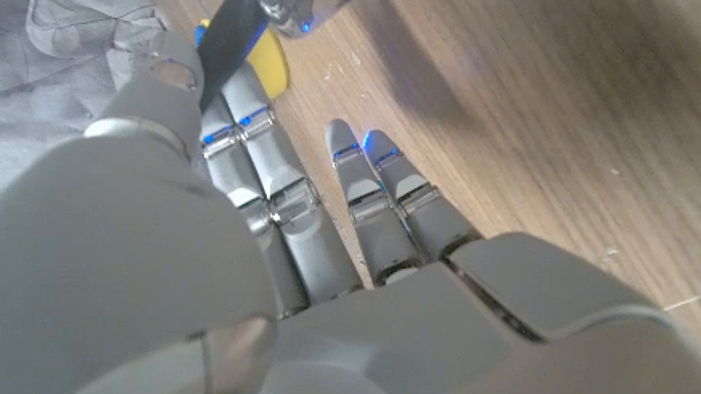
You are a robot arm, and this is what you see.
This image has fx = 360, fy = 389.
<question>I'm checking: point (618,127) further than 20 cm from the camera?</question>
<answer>no</answer>
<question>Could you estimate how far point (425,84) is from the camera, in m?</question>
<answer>It's about 0.182 m away.</answer>
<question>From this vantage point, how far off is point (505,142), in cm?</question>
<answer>It's about 16.0 cm away.</answer>
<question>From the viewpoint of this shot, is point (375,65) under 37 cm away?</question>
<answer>yes</answer>
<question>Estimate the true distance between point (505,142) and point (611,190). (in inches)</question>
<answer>About 1.7 in.</answer>
